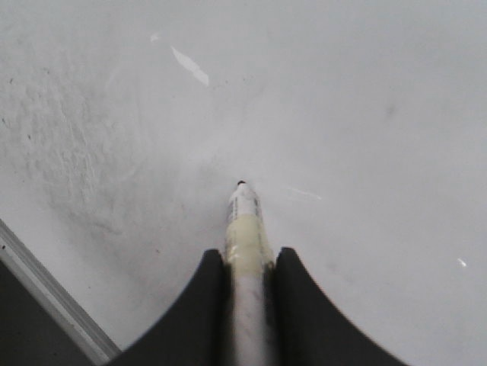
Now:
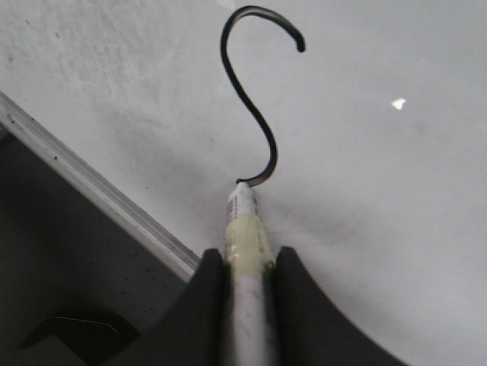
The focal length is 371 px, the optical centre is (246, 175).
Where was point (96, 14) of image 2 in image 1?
[69, 126]
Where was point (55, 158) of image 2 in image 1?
[4, 247]
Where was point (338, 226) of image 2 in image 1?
hidden
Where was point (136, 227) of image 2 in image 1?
[72, 326]
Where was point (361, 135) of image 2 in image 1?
hidden
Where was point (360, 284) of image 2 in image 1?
out of view
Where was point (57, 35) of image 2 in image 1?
[29, 137]
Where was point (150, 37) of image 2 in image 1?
[115, 155]
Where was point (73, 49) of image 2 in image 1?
[42, 151]
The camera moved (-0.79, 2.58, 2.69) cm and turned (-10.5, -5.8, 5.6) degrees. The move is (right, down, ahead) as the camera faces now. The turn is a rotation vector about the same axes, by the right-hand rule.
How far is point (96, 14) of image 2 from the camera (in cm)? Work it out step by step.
Match in image 1: (69, 126)
Lens distortion: small
Without the rotation = (69, 126) rotated by (10.5, 5.8, -5.6) degrees = (100, 74)
Parallax in y = 74 - 14 = 60 px
Pixels from centre = 74 - 175 = -101 px
Depth = (focal length × move down - pixels from centre × move ahead) / parallax = (371 × 2.58 - (-101) × 2.69) / 60 = (957.18 - (-271.69)) / 60 = 1228.87 / 60 = 20.5 cm
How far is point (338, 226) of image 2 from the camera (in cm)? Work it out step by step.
Match in image 1: hidden, so can't triangulate
Estimated depth ≈ 17.9 cm
